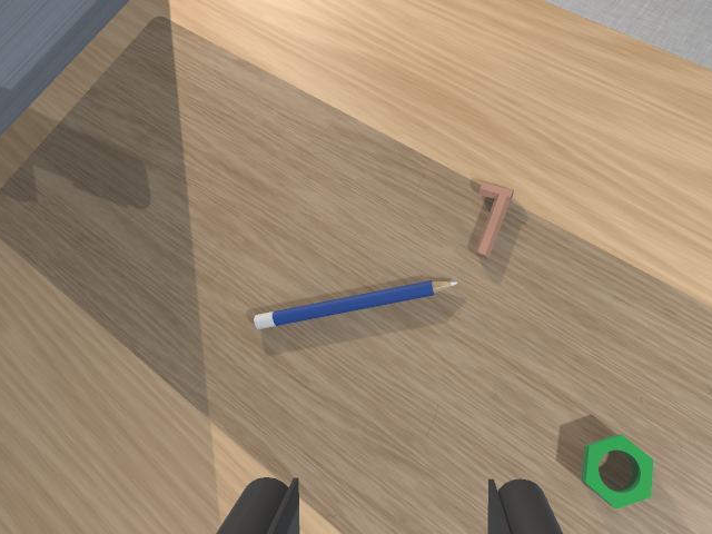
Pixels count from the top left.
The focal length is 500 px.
[request] Which horizontal and vertical shift centers the end effector on the hex key? Reply in plain English.
[reply] Slide 5.6 cm to the right and 6.5 cm up.
[request] How much left-right adjustment before the fingers are lined up with the nut? Reply in plain English.
[reply] That's 12.1 cm to the right.
[request] Shift the hand to face the pen: how much over and up or down? Reply in plain English.
[reply] The offset is 3.7 cm to the left and 1.0 cm up.
[request] Is the tool tip left of the spot at (592, 161)?
[reply] Yes
[request] How far from the tips of my gripper is the spot at (670, 443)? Reply in plain English.
[reply] 23.4 cm away.
[request] How far forward must the end effector still travel before its fingertips draw even with the nut? Reply in plain English.
[reply] The nut: 15.8 cm.
[request] Say whether I should move up or down, in my camera's view, to point at the spot at (592, 161). Reply in plain English.
[reply] I'd say up.
